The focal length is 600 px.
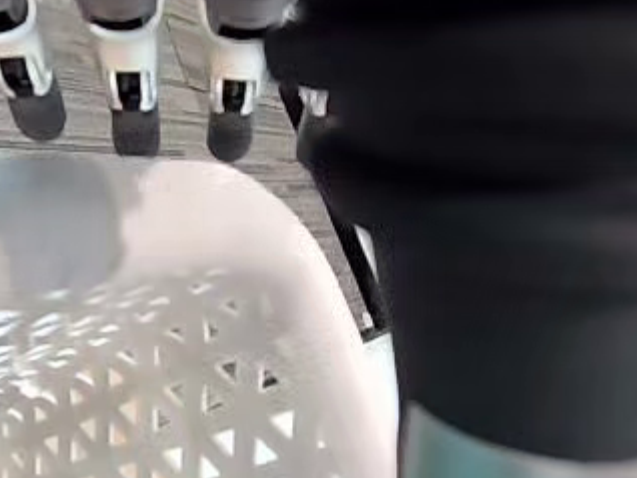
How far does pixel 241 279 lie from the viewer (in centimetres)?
16.9

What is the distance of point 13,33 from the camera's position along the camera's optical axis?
0.13 meters

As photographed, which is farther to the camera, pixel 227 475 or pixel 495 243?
pixel 227 475

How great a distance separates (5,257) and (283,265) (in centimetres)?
8.8

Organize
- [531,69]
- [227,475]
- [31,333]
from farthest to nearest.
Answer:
[227,475] > [31,333] > [531,69]

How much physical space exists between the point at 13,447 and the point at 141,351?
0.394 ft

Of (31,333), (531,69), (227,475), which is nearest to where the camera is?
(531,69)

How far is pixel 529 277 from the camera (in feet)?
0.16

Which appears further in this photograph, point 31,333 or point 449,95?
point 31,333

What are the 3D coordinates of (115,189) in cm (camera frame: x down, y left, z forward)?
(-1.0, 4.1, 11.6)

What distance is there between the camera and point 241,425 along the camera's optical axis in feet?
0.62

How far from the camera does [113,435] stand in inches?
9.06

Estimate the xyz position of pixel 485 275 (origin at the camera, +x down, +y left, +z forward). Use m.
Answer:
(0.003, -0.013, 0.050)

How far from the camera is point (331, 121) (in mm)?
61

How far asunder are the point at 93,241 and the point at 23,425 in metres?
0.21

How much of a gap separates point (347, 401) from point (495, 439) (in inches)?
5.10

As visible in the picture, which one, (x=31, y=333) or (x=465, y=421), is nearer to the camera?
(x=465, y=421)

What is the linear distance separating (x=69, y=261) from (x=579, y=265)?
8.7cm

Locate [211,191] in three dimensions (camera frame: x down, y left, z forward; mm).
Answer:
(-12, 28, 151)

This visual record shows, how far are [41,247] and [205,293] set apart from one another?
0.264 feet

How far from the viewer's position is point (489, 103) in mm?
49

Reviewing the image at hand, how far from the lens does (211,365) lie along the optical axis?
0.19 metres

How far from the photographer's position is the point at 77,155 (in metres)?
0.11
